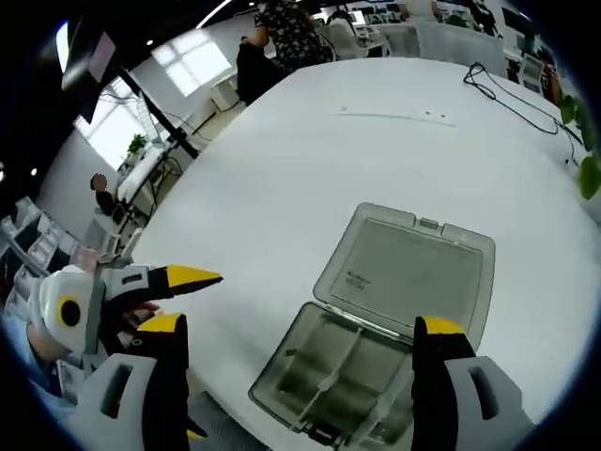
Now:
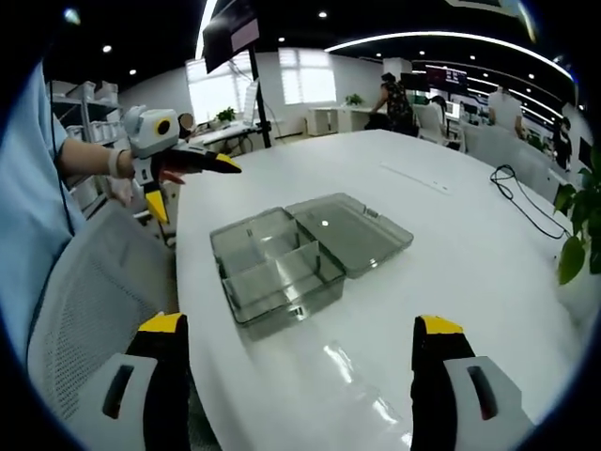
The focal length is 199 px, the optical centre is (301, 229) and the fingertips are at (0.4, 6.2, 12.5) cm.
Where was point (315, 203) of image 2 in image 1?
[345, 252]
